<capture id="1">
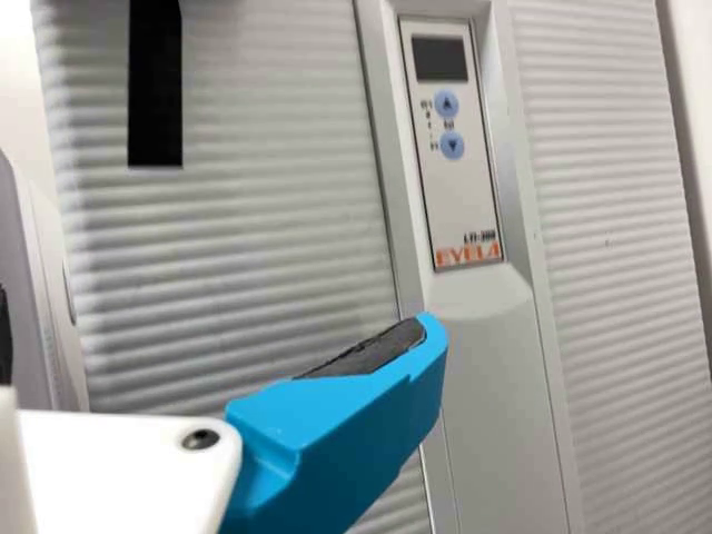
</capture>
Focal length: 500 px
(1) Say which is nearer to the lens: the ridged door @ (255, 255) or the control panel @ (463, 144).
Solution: The ridged door
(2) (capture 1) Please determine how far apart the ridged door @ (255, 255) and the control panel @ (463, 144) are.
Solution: Approx. 10.4 centimetres
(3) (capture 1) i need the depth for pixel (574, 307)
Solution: Approx. 23.0 centimetres
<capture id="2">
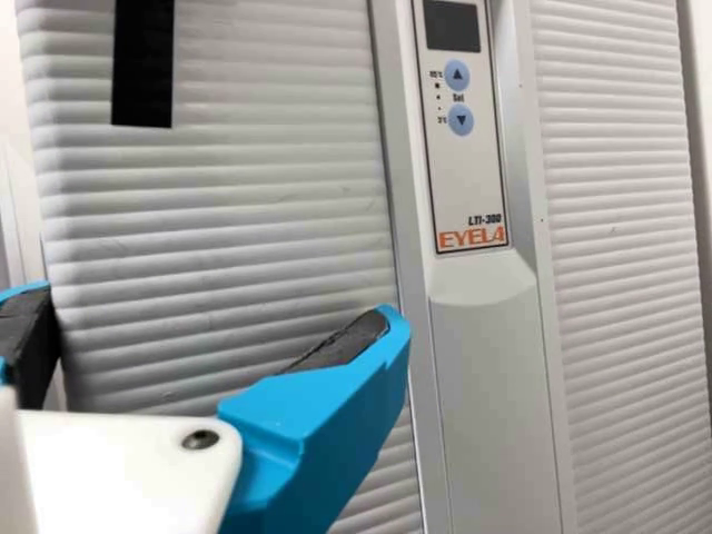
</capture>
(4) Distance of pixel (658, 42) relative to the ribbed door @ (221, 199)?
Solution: Approx. 22.0 centimetres
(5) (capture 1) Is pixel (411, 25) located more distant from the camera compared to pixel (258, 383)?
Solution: Yes
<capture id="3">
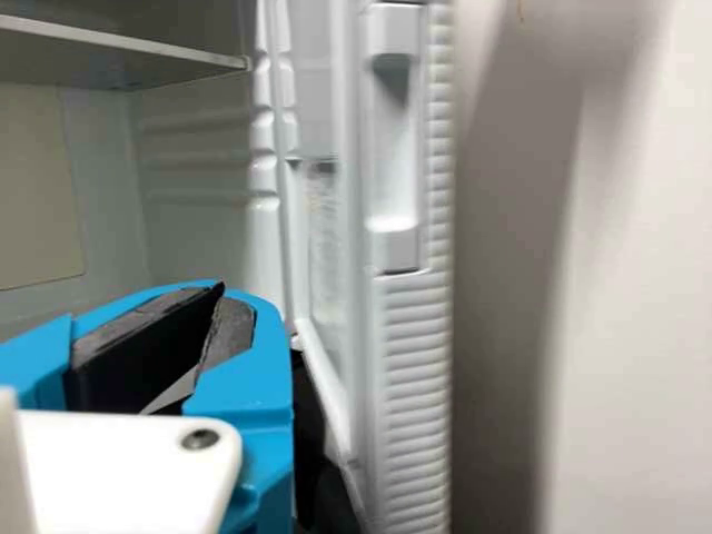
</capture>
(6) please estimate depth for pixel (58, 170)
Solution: Approx. 28.6 centimetres
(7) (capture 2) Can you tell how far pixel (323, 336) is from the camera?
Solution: Approx. 18.3 centimetres
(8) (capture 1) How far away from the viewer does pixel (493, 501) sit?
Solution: Approx. 21.1 centimetres
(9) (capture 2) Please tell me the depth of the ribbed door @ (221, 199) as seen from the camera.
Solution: Approx. 17.0 centimetres
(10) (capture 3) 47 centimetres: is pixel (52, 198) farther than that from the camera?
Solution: No
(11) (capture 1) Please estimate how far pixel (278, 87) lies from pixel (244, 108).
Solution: Approx. 1.6 centimetres
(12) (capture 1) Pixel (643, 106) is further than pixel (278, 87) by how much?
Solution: Approx. 5.8 centimetres
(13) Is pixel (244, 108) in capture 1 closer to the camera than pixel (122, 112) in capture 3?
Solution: Yes
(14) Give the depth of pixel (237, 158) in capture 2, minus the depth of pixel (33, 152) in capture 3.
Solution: -10.3 centimetres
